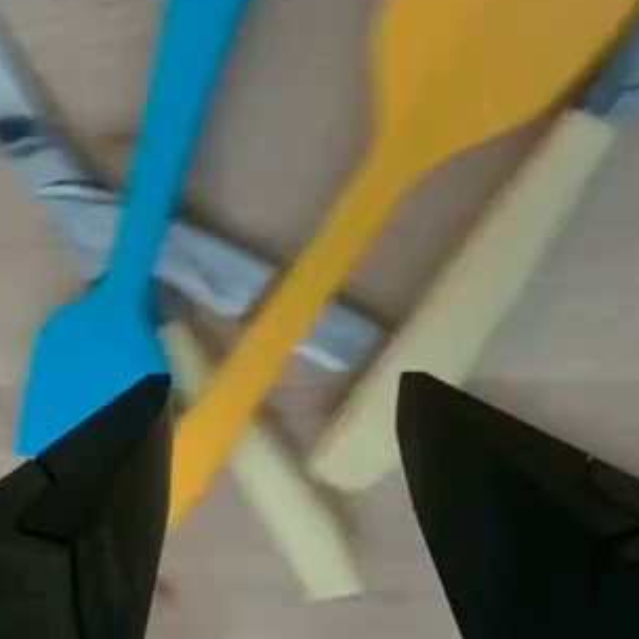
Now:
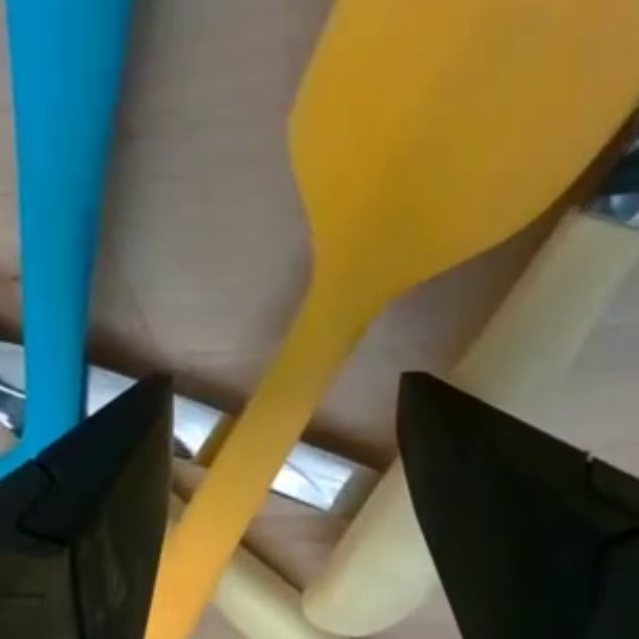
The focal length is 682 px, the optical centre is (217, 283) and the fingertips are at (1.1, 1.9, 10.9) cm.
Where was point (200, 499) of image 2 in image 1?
[232, 362]
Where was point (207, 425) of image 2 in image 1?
[255, 279]
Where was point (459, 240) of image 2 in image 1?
[486, 120]
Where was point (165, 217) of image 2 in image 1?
[256, 88]
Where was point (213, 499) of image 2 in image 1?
[242, 365]
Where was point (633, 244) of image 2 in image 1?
[609, 133]
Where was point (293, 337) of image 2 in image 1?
[339, 209]
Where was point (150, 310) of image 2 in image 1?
[224, 168]
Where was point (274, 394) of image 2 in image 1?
[312, 269]
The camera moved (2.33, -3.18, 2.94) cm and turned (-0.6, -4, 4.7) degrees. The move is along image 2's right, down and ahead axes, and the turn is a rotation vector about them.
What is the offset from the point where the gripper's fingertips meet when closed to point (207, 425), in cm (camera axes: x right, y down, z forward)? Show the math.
In image 1: (255, 279)
Lens distortion: small
Corrected for the turn = (255, 279) rotated by (0.6, 4, -4.7) degrees = (302, 267)
Shift in y = 267 − 425 = -158 px
Pixels from centre = 267 − 283 = -16 px
Depth = (focal length × move down − pixels from centre × move ahead) / shift = (682 × (-3.18) − (-16) × 2.94) / (-158) = (-2168.76 − (-47.04)) / (-158) = -2121.72 / (-158) = 13.4 cm
Right of the camera = (x − centre x) × depth / focal length = (207 − 217) × 13.4 / 682 = -0.2 cm
Down from the camera = (y − centre y) × depth / focal length = (425 − 283) × 13.4 / 682 = 2.8 cm
From the fingertips = (right, down, depth) − fingertips = (-0.2, 2.8, 13.4) − (1.1, 1.9, 10.9) = (-1.3, 0.9, 2.5) cm
Is that point where the fingertips would close? no
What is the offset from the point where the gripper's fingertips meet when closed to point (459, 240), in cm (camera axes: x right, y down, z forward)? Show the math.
In image 1: (486, 120)
Lens distortion: small
Corrected for the turn = (486, 120) rotated by (0.6, 4, -4.7) degrees = (528, 83)
Shift in y = 83 − 240 = -157 px
Pixels from centre = 83 − 283 = -200 px
Depth = (focal length × move down − pixels from centre × move ahead) / shift = (682 × (-3.18) − (-200) × 2.94) / (-157) = (-2168.76 − (-588)) / (-157) = -1580.76 / (-157) = 10.1 cm
Right of the camera = (x − centre x) × depth / focal length = (459 − 217) × 10.1 / 682 = 3.6 cm
Down from the camera = (y − centre y) × depth / focal length = (240 − 283) × 10.1 / 682 = -0.6 cm
From the fingertips = (right, down, depth) − fingertips = (3.6, -0.6, 10.1) − (1.1, 1.9, 10.9) = (2.5, -2.5, -0.8) cm
Is that point where the fingertips would close? no
